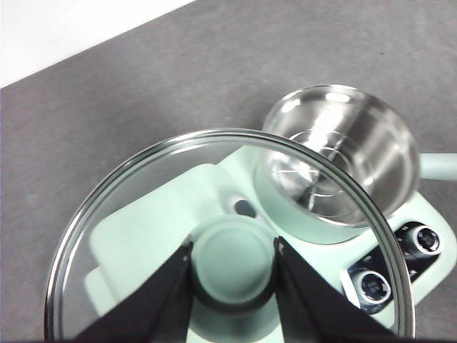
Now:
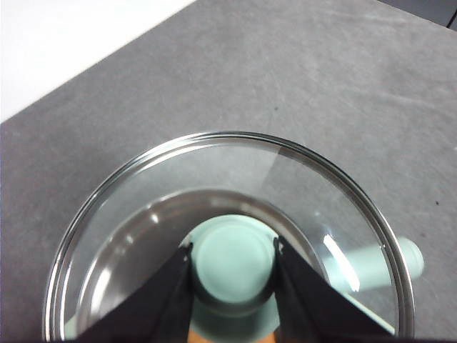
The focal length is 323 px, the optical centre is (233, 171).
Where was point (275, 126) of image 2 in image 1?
[379, 68]
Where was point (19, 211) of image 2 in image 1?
[175, 87]
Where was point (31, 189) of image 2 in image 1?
[184, 73]
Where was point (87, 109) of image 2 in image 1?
[227, 21]
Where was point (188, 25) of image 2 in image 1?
out of view
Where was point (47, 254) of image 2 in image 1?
[195, 121]
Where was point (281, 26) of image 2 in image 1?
out of view
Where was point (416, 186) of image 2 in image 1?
out of view
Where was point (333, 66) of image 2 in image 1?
[440, 28]
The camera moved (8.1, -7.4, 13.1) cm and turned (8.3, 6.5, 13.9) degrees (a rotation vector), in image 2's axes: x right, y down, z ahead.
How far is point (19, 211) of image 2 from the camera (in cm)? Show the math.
In image 1: (175, 87)
Lens distortion: small
With the camera's turn undone = (175, 87) rotated by (-8.3, -6.5, -13.9) degrees = (125, 154)
Parallax in x = 125 - 19 = 106 px
Pixels from centre = 125 - 233 = -108 px
Depth = (focal length * move right - pixels from centre * move ahead) / parallax = (323 * 8.1 - (-108) * 13.1) / 106 = (2616.3 - (-1414.8)) / 106 = 4031.1 / 106 = 38.0 cm
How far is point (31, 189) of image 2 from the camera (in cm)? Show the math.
In image 1: (184, 73)
Lens distortion: small
With the camera's turn undone = (184, 73) rotated by (-8.3, -6.5, -13.9) degrees = (131, 139)
Parallax in x = 131 - 31 = 100 px
Pixels from centre = 131 - 233 = -102 px
Depth = (focal length * move right - pixels from centre * move ahead) / parallax = (323 * 8.1 - (-102) * 13.1) / 100 = (2616.3 - (-1336.2)) / 100 = 3952.5 / 100 = 39.5 cm
